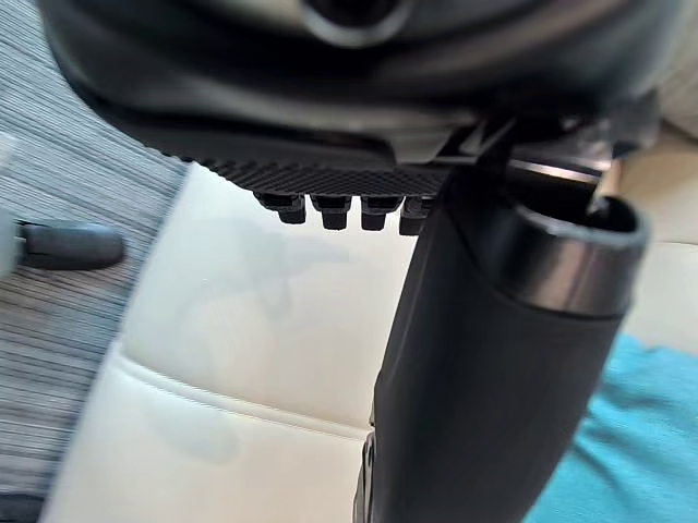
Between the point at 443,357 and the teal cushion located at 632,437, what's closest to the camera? point at 443,357
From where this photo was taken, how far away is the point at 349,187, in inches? 3.0
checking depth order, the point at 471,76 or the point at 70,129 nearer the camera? point at 471,76
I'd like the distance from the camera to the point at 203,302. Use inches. 9.3
